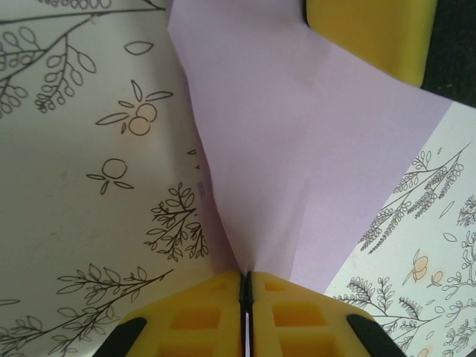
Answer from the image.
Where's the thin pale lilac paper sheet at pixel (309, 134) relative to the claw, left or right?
Easy: right.
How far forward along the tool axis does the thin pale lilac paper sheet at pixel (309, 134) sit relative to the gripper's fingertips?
Still 2.4 centimeters.
